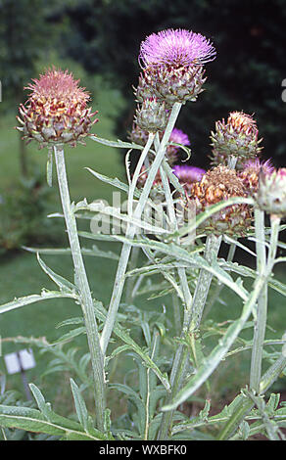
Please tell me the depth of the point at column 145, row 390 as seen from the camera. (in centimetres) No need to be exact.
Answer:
88 centimetres
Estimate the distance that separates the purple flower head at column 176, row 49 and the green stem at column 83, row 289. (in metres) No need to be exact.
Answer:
0.25 metres
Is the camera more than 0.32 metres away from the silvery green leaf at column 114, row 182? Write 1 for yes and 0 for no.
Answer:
1
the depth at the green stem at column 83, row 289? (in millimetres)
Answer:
728 millimetres
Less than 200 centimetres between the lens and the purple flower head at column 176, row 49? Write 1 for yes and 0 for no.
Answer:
1
